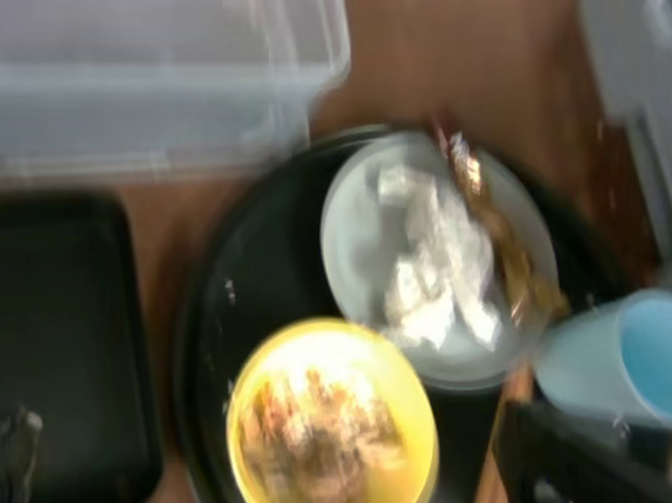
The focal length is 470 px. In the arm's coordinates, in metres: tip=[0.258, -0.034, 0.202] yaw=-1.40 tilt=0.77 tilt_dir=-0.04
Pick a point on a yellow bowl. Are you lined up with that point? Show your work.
Yellow bowl: pixel (331, 424)
Where the gripper would land if lowered vertically: (200, 411)
Offset right in the image ≈ 0.080 m
Offset up in the image ≈ -0.008 m
Image right, in the arm's axes = (cos(yaw), sin(yaw)) = (cos(-1.40), sin(-1.40)) = (0.170, -0.985)
Image up, in the arm's axes = (-sin(yaw), cos(yaw)) = (0.985, 0.170)
Move = offset right * image right + offset up * image up = 0.080 * (0.170, -0.985) + (-0.008) * (0.985, 0.170) = (0.006, -0.080) m
New position = tip + move = (0.258, -0.034) + (0.006, -0.080) = (0.264, -0.114) m
Distance to move = sqrt(0.006^2 + (-0.080)^2) = 0.080 m
Lined up (within 0.02 m)? 0.080 >= 0.02, so no
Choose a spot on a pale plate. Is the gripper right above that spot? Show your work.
Pale plate: pixel (356, 239)
Where the gripper would land if lowered vertically: (200, 411)
Offset right in the image ≈ 0.110 m
Offset up in the image ≈ 0.123 m
Image right, in the arm's axes = (cos(yaw), sin(yaw)) = (cos(-1.40), sin(-1.40)) = (0.170, -0.985)
Image up, in the arm's axes = (-sin(yaw), cos(yaw)) = (0.985, 0.170)
Move = offset right * image right + offset up * image up = 0.110 * (0.170, -0.985) + 0.123 * (0.985, 0.170) = (0.140, -0.087) m
New position = tip + move = (0.258, -0.034) + (0.140, -0.087) = (0.398, -0.121) m
Distance to move = sqrt(0.140^2 + (-0.087)^2) = 0.165 m
Lined up (within 0.02 m)? 0.165 >= 0.02, so no
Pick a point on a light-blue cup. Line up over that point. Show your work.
Light-blue cup: pixel (659, 362)
Where the gripper would land if lowered vertically: (200, 411)
Offset right in the image ≈ 0.286 m
Offset up in the image ≈ 0.031 m
Image right, in the arm's axes = (cos(yaw), sin(yaw)) = (cos(-1.40), sin(-1.40)) = (0.170, -0.985)
Image up, in the arm's axes = (-sin(yaw), cos(yaw)) = (0.985, 0.170)
Move = offset right * image right + offset up * image up = 0.286 * (0.170, -0.985) + 0.031 * (0.985, 0.170) = (0.079, -0.276) m
New position = tip + move = (0.258, -0.034) + (0.079, -0.276) = (0.337, -0.310) m
Distance to move = sqrt(0.079^2 + (-0.276)^2) = 0.287 m
Lined up before the move (within 0.02 m)? 0.287 >= 0.02, so no
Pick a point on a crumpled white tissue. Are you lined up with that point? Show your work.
Crumpled white tissue: pixel (428, 253)
Where the gripper would land if lowered vertically: (200, 411)
Offset right in the image ≈ 0.166 m
Offset up in the image ≈ 0.114 m
Image right, in the arm's axes = (cos(yaw), sin(yaw)) = (cos(-1.40), sin(-1.40)) = (0.170, -0.985)
Image up, in the arm's axes = (-sin(yaw), cos(yaw)) = (0.985, 0.170)
Move = offset right * image right + offset up * image up = 0.166 * (0.170, -0.985) + 0.114 * (0.985, 0.170) = (0.141, -0.144) m
New position = tip + move = (0.258, -0.034) + (0.141, -0.144) = (0.399, -0.178) m
Distance to move = sqrt(0.141^2 + (-0.144)^2) = 0.202 m
Lined up (within 0.02 m)? 0.202 >= 0.02, so no
